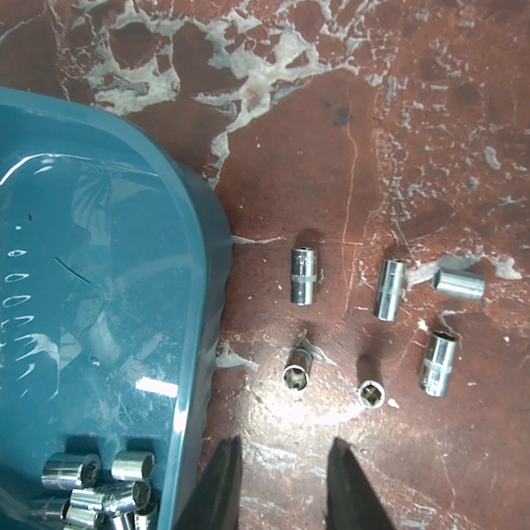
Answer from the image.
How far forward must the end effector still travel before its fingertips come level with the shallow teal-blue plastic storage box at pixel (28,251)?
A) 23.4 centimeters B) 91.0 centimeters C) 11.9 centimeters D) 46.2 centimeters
C
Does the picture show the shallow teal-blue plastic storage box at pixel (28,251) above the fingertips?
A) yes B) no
A
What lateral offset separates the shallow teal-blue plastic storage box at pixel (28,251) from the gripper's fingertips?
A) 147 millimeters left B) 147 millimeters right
A
